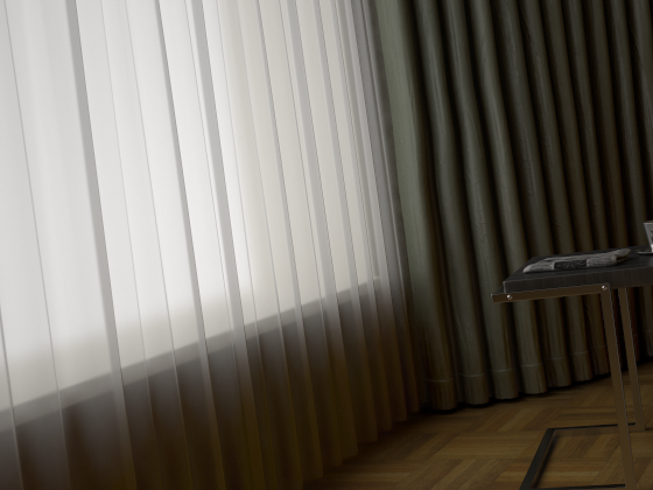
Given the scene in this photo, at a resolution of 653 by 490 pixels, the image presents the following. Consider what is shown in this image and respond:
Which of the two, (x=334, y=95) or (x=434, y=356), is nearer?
(x=334, y=95)

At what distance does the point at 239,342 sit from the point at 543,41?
1.62 metres

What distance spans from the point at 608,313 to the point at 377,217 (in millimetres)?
1023

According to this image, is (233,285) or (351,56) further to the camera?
(351,56)

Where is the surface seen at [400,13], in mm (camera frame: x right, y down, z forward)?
(239, -750, 3290)

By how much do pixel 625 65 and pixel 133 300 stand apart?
217 cm

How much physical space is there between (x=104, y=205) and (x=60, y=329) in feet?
0.91

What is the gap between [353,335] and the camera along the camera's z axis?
3035 mm

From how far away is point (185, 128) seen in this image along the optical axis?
2422mm

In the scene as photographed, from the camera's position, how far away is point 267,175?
107 inches

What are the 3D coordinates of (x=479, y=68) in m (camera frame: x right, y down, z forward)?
(0.51, -0.59, 3.39)

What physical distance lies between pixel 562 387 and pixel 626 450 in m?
1.17

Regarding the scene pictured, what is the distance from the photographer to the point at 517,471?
2.68 meters

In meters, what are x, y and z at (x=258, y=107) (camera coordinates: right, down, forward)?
(-0.18, -0.36, 2.71)

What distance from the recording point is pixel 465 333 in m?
3.40

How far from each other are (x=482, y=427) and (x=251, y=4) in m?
1.45

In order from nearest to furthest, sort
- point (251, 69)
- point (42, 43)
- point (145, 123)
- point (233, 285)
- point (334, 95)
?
point (42, 43), point (145, 123), point (233, 285), point (251, 69), point (334, 95)

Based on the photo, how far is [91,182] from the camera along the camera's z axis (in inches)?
82.1

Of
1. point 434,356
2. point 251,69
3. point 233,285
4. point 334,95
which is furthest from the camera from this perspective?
point 434,356

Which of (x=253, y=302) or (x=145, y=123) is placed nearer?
(x=145, y=123)

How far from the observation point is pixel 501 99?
133 inches

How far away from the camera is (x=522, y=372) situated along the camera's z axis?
135 inches

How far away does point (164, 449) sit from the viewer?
7.45 feet
